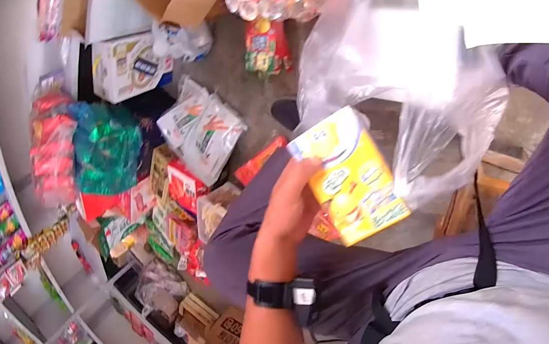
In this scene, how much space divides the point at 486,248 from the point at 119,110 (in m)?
1.104

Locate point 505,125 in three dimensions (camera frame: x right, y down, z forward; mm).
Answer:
(539, -121, 585)

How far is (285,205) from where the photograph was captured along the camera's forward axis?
0.386 m

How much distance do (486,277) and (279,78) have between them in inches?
29.46

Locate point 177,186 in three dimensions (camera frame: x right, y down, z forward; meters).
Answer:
(-0.386, 0.052, 1.179)

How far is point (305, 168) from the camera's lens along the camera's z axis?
380mm

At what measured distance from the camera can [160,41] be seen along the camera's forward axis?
34.93 inches

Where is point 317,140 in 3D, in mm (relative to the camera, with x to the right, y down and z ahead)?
(52, -39, 381)

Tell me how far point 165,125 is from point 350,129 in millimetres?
930

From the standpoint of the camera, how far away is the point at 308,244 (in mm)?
531

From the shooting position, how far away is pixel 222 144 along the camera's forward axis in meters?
1.022

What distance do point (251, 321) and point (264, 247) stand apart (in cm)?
10.2

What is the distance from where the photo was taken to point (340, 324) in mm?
463

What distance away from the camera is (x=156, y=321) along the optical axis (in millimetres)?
2149

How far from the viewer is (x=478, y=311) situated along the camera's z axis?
0.230 metres

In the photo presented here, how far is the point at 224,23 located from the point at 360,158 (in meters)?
0.733

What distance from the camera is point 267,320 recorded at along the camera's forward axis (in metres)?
0.372
